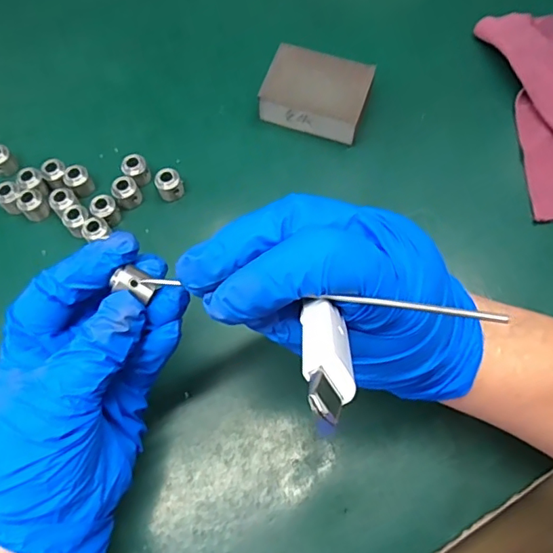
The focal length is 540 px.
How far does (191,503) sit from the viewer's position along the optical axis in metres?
0.289

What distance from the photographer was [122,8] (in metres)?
0.440

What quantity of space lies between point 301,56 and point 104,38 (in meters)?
0.165

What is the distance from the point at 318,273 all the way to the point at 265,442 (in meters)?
0.162

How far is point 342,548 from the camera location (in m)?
0.276

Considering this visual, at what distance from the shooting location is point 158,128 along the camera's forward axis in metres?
0.385

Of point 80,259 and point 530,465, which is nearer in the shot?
point 80,259

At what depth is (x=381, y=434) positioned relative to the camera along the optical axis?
0.296 metres

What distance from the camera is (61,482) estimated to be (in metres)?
0.218

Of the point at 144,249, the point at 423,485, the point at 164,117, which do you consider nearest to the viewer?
the point at 423,485

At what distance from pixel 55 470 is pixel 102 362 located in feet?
0.151

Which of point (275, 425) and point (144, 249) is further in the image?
point (144, 249)

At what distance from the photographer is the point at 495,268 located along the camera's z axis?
0.336 metres

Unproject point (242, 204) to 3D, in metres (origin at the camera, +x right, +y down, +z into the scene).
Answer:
(-0.023, -0.048, 0.358)

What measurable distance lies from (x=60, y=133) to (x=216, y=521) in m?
0.278

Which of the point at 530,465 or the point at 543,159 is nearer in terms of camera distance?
the point at 530,465

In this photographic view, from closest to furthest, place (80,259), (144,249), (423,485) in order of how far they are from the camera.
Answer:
1. (80,259)
2. (423,485)
3. (144,249)

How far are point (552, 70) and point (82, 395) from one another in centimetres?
36.2

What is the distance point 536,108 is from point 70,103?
1.087 ft

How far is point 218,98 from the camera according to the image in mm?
393

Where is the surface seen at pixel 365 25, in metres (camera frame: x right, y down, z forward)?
(0.071, -0.200, 0.427)

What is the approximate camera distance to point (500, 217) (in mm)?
350

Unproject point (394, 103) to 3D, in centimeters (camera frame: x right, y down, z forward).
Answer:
(8.4, -12.3, 38.2)
